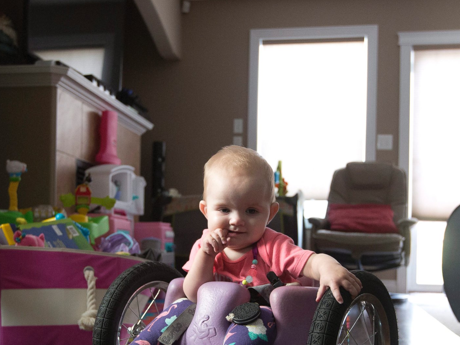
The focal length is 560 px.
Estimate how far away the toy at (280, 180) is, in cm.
427.0
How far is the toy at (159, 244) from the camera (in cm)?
357.0
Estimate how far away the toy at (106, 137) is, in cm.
355.5
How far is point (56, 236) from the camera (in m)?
1.954
